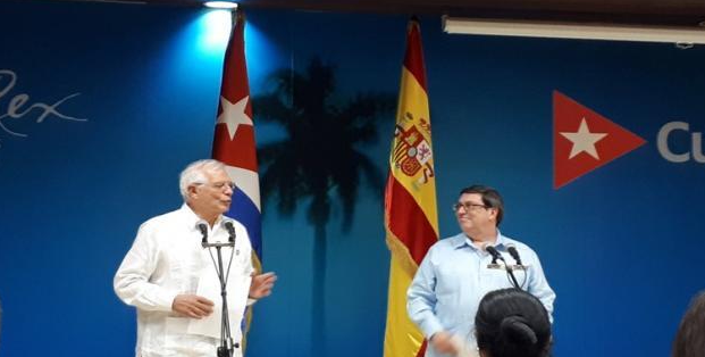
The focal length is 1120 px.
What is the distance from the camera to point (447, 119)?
665 centimetres

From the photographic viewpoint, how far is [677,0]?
5.87 m

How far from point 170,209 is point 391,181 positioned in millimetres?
1282

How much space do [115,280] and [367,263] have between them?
78.1 inches

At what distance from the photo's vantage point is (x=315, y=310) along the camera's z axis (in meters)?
6.48

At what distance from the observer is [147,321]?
493 centimetres

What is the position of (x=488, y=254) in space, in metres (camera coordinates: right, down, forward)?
(0.64, 0.36, 5.31)

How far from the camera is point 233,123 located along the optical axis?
605cm

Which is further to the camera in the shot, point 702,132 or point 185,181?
point 702,132

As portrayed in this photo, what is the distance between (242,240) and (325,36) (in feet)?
6.22

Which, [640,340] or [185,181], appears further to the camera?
[640,340]

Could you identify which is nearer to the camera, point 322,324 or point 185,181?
point 185,181

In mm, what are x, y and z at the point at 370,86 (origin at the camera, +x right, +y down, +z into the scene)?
(106, -536, 6577)

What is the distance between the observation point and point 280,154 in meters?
6.46

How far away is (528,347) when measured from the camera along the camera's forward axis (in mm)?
3220

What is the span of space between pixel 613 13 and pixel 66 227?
130 inches

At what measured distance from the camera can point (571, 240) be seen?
6691mm

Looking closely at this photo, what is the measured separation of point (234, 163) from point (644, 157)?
2.53m

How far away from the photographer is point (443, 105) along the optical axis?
666 cm

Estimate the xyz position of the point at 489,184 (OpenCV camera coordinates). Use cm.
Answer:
(81, 4, 665)

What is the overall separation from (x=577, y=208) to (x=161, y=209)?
2.46 m
